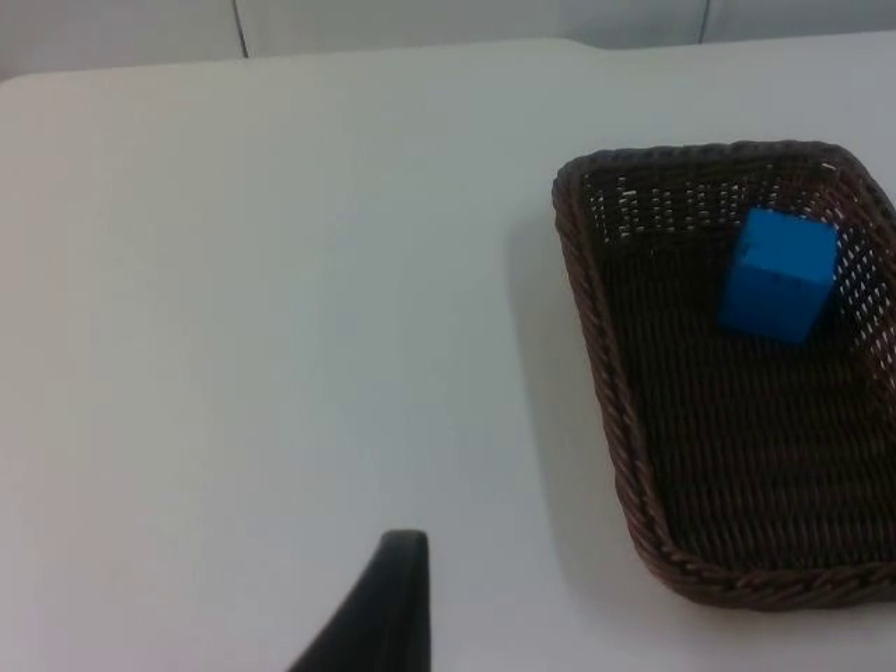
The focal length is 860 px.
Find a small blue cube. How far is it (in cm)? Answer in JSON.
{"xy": [786, 255], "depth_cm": 47.2}
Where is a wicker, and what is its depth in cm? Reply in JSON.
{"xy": [753, 455], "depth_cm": 45.7}
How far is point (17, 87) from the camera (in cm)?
70.4
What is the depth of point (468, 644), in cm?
40.0
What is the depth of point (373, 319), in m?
0.53
